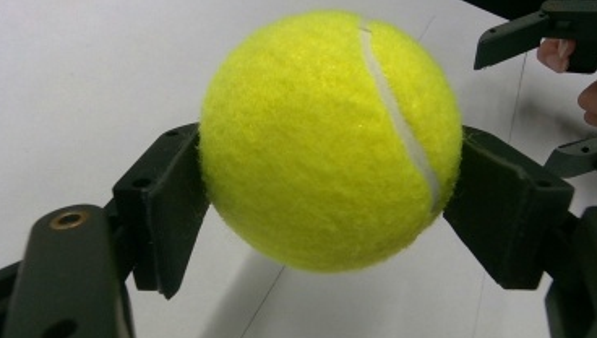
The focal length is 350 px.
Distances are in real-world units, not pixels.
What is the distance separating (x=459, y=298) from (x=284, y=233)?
0.136m

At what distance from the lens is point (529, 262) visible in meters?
0.078

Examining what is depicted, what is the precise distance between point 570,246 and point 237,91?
74mm

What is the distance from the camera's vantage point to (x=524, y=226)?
0.074 m

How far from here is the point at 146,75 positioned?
0.712 ft

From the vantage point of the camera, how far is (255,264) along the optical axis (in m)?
0.161

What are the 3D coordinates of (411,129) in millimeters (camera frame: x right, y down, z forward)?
(22, -8, 70)

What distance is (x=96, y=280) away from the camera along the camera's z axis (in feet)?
0.179

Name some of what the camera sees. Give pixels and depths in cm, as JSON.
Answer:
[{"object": "ball", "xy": [330, 143], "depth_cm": 6.9}]

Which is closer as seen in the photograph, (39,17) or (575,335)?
(575,335)

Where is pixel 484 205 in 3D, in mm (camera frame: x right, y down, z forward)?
(46, 9, 86)

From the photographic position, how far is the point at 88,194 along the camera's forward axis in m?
0.163

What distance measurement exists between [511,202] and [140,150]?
16.9 cm

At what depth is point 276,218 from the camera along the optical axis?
77 millimetres

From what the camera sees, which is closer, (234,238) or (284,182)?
(284,182)

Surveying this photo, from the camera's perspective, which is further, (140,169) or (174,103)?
(174,103)

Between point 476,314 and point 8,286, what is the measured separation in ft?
0.597

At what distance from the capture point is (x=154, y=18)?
0.825ft
